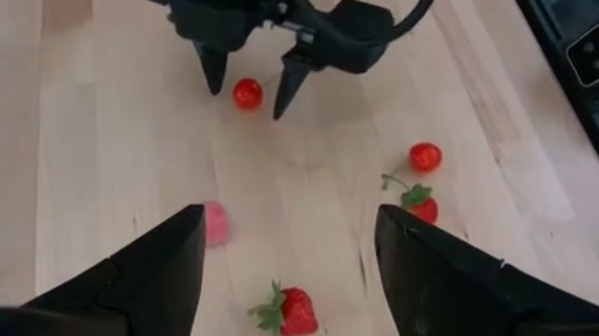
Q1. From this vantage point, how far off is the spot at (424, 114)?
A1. About 15.9 inches.

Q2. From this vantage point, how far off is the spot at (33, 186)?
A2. About 12.9 inches.

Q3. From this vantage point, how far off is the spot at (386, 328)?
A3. About 12.9 inches.

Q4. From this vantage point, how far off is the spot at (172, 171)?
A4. About 13.8 inches.

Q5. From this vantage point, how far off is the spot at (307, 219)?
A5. About 13.8 inches.

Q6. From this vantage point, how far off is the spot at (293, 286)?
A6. About 13.0 inches.

